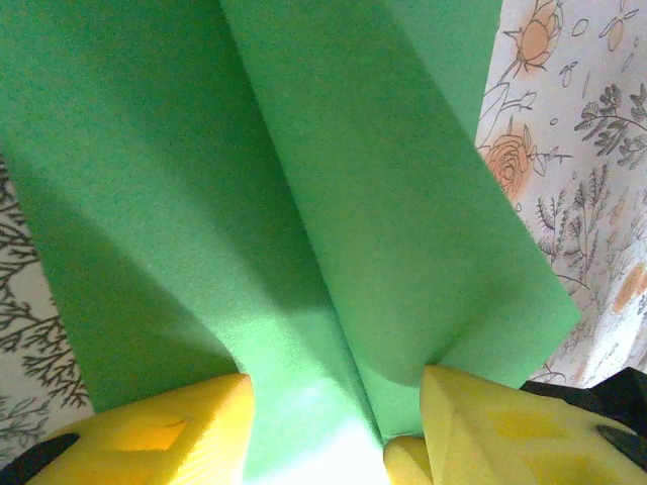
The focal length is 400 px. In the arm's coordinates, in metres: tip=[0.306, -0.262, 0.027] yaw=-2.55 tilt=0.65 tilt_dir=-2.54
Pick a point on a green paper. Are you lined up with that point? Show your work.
Green paper: pixel (437, 277)
Going straight down, the gripper lands at: (310, 363)
Offset right in the picture ~ 0.016 m
Offset up in the picture ~ 0.030 m
Picture right, in the arm's axes = (cos(yaw), sin(yaw)) = (cos(-2.55), sin(-2.55)) = (-0.830, -0.558)
Picture up, in the arm's axes = (-sin(yaw), cos(yaw)) = (0.558, -0.830)
Move = offset right * picture right + offset up * picture up = 0.016 * (-0.830, -0.558) + 0.030 * (0.558, -0.830) = (0.003, -0.034) m
Goal = tip + move = (0.306, -0.262) + (0.003, -0.034) = (0.309, -0.296) m
Distance to move = sqrt(0.003**2 + (-0.034)**2) = 0.034 m
Lined up (within 0.02 m)? 0.034 >= 0.02, so no
